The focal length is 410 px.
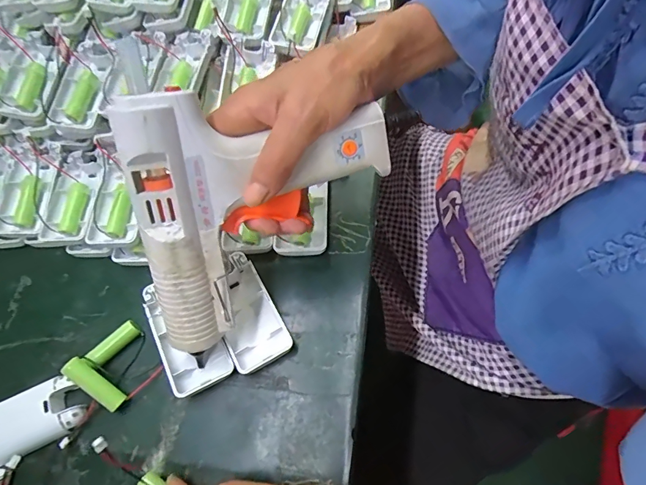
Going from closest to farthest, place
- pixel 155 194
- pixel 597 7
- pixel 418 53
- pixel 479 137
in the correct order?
pixel 597 7 < pixel 155 194 < pixel 418 53 < pixel 479 137

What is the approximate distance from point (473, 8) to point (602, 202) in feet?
0.606

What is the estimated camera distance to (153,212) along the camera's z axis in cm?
24.6

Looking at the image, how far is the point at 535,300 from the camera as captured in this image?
10.40 inches

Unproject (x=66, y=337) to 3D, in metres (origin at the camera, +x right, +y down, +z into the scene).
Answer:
(-0.215, 0.079, 0.339)

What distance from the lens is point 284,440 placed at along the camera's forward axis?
28.8 cm

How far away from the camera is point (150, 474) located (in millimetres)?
276

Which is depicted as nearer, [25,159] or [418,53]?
[418,53]

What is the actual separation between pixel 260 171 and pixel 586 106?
0.171 metres

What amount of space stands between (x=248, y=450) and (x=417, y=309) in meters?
0.318

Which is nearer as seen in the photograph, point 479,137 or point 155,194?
point 155,194

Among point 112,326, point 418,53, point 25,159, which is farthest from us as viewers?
point 25,159

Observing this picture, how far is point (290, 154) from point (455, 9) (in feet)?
0.562

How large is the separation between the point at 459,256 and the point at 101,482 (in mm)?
408

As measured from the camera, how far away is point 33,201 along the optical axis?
0.370 metres

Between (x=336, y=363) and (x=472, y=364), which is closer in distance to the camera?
(x=336, y=363)

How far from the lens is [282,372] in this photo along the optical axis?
309mm

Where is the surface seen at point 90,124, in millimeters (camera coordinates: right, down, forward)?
(-214, -109, 374)

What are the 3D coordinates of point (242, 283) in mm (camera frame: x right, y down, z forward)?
(-68, 35, 341)

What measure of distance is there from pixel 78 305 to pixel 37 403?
82 millimetres

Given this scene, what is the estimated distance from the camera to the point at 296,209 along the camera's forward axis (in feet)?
0.918

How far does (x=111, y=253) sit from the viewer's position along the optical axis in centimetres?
35.8

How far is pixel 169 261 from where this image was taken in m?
0.252
